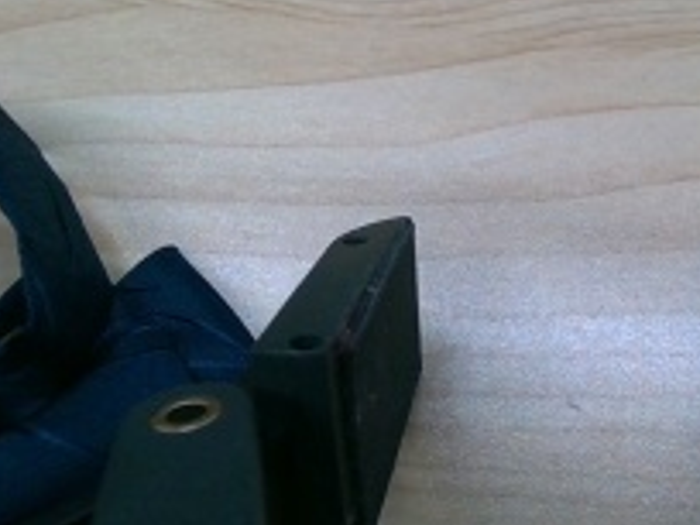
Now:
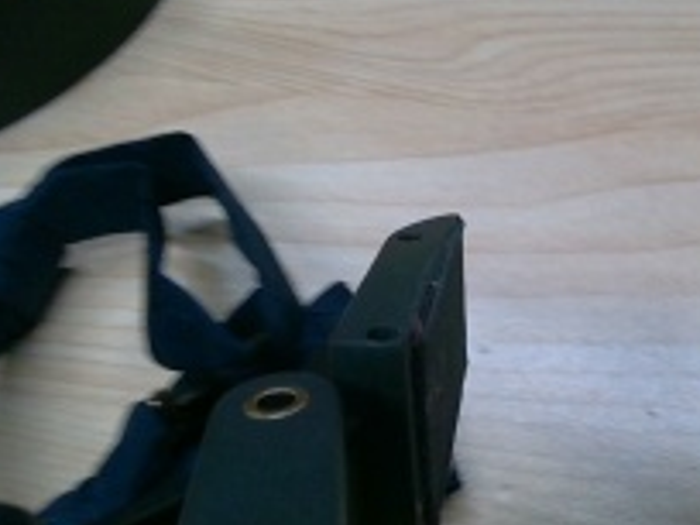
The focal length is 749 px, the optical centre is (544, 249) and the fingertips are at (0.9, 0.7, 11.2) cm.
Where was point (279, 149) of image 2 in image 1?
[98, 76]
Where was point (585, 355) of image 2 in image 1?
[491, 332]
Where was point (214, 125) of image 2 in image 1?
[14, 46]
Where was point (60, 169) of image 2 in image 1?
out of view
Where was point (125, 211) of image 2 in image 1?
out of view
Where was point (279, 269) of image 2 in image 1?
[87, 233]
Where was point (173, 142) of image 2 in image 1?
out of view
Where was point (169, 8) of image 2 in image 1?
out of view
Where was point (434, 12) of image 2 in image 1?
out of view
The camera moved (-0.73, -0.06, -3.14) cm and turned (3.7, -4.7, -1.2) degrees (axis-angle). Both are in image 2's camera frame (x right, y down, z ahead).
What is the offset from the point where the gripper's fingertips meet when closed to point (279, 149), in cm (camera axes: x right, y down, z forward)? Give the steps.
In image 1: (98, 76)
Lens distortion: small
Without the rotation = (98, 76) rotated by (-3.7, 4.7, 1.2) degrees = (185, 124)
Disparity in x = 185 - 279 = -94 px
Pixels from centre = 185 - 544 = -359 px
Depth = (focal length * move right - pixels from centre * move ahead) / disparity = (749 * (-0.73) - (-359) * (-3.14)) / (-94) = (-546.77 - 1127.26) / (-94) = -1674.03 / (-94) = 17.8 cm
Right of the camera = (x - centre x) * depth / focal length = (279 - 544) * 17.8 / 749 = -6.3 cm
Down from the camera = (y - centre y) * depth / focal length = (149 - 249) * 17.8 / 749 = -2.4 cm
From the fingertips = (right, down, depth) - fingertips = (-6.3, -2.4, 17.8) - (0.9, 0.7, 11.2) = (-7.2, -3.1, 6.6) cm
Between the fingers? no
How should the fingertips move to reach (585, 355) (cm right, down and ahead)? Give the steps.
In image 1: (491, 332)
Lens distortion: small
Without the rotation = (491, 332) rotated by (-3.7, 4.7, 1.2) degrees = (550, 381)
Disparity in x = 550 - 585 = -35 px
Pixels from centre = 550 - 544 = 6 px
Depth = (focal length * move right - pixels from centre * move ahead) / disparity = (749 * (-0.73) - 6 * (-3.14)) / (-35) = (-546.77 - (-18.84)) / (-35) = -527.93 / (-35) = 15.1 cm
Right of the camera = (x - centre x) * depth / focal length = (585 - 544) * 15.1 / 749 = 0.8 cm
Down from the camera = (y - centre y) * depth / focal length = (355 - 249) * 15.1 / 749 = 2.1 cm
From the fingertips = (right, down, depth) - fingertips = (0.8, 2.1, 15.1) - (0.9, 0.7, 11.2) = (-0.1, 1.4, 3.9) cm
Between the fingers? no
